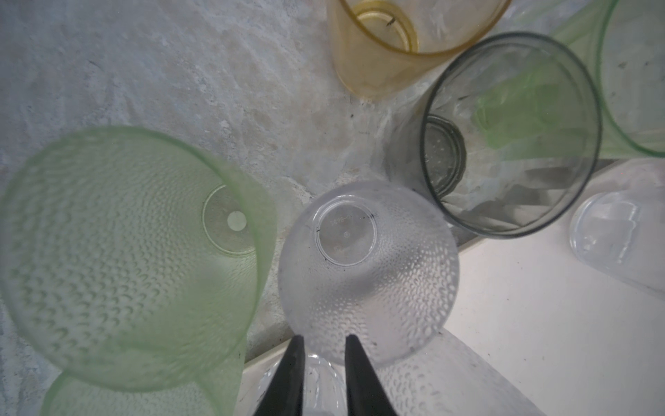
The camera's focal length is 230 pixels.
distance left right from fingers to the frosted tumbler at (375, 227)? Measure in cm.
3.7 right
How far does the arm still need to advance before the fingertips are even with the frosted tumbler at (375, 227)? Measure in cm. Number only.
8.6
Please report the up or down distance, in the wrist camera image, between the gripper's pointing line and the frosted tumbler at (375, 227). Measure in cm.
0.2 up
